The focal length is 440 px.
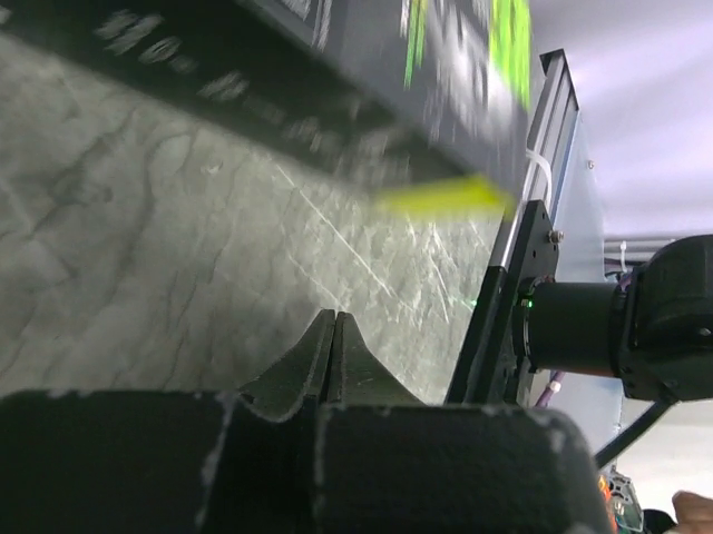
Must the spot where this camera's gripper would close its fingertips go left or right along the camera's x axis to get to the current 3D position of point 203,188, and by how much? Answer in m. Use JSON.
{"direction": "left", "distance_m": 0.039}

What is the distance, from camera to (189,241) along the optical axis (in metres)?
0.126

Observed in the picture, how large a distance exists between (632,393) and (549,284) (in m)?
0.084

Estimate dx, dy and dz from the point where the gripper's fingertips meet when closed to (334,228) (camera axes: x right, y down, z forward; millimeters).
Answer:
(-2, -34, 25)

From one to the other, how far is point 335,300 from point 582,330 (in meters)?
0.181

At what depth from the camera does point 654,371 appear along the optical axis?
0.773 feet

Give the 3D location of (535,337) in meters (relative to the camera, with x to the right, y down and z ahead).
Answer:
(0.120, 0.045, 0.290)

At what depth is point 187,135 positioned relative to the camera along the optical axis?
4.95 inches

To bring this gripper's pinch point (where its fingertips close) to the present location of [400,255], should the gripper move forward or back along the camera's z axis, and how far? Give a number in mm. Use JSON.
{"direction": "forward", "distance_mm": 61}

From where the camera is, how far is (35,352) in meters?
0.097

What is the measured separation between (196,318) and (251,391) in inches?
2.21

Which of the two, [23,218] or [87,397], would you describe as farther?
[23,218]

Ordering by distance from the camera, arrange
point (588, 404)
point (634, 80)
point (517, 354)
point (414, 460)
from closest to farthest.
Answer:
point (414, 460) → point (517, 354) → point (634, 80) → point (588, 404)

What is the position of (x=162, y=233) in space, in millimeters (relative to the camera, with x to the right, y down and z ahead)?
(-53, -10, 120)

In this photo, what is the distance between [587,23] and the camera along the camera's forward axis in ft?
1.336

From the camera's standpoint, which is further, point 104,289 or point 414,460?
point 104,289

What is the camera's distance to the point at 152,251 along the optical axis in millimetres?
118

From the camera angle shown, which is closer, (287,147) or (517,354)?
(287,147)

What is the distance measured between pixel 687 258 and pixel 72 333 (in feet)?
0.958

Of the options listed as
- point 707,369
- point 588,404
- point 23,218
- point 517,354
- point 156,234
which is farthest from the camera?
point 588,404

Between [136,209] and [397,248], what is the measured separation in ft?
0.400

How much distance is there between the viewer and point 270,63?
93 mm

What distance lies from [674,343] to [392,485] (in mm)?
260

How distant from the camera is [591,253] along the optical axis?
1.724 ft

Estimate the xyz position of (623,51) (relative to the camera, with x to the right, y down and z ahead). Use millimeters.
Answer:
(258, -210, 415)

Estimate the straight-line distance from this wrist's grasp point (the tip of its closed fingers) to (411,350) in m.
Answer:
0.079

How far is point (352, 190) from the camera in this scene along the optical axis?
0.180m
